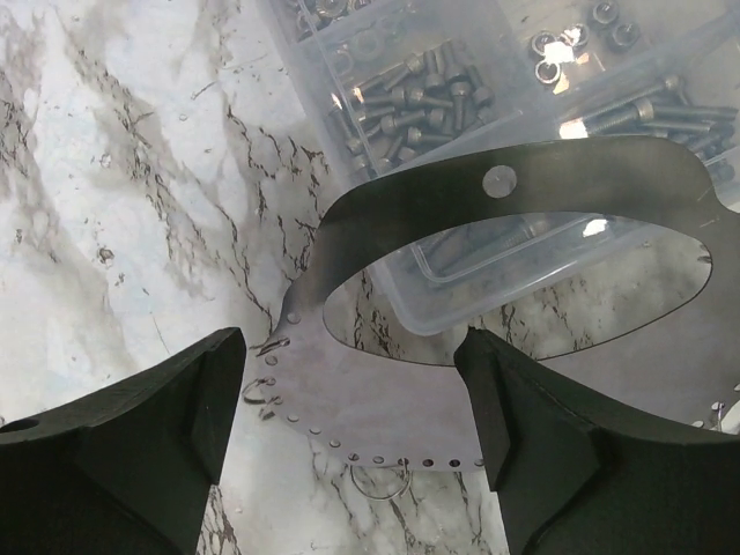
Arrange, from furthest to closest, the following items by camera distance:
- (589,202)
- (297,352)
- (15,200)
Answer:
(15,200), (297,352), (589,202)

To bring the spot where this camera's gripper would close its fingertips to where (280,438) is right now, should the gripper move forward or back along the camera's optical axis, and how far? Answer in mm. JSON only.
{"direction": "forward", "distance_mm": 35}

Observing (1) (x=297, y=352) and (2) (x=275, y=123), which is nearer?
(1) (x=297, y=352)

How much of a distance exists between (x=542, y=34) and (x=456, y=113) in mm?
46

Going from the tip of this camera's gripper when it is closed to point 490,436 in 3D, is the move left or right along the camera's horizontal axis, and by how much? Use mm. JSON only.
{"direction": "right", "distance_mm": 38}

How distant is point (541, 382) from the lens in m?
0.095

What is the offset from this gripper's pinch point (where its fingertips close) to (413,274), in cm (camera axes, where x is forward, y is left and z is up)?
(-1.2, -1.9, 2.1)

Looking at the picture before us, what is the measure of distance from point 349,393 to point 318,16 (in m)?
0.150

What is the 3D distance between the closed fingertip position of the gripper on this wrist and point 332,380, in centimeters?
2.1

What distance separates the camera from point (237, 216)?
18.9 cm

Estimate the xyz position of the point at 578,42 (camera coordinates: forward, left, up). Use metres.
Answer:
(0.170, -0.077, 0.091)

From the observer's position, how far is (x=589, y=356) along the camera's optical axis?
0.484 ft

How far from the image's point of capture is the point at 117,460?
76mm

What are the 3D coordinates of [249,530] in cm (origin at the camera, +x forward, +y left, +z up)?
(18.5, 5.1, -10.2)

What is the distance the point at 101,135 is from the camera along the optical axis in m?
0.197

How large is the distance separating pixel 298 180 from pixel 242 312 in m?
0.059

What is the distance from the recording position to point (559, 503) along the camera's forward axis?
7.7 centimetres

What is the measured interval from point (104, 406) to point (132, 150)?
14.9cm

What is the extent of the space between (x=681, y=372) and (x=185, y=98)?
0.217m

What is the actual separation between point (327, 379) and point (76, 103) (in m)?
0.167

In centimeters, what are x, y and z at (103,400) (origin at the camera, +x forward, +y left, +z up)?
(8.7, 5.2, -2.3)

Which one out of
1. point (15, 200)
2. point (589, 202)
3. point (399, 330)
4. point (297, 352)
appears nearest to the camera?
point (589, 202)

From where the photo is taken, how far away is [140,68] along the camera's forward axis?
0.642ft

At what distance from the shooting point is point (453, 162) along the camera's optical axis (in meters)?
0.118

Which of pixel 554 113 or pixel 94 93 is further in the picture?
pixel 94 93

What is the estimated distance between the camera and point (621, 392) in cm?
15.2

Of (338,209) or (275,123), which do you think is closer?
(338,209)
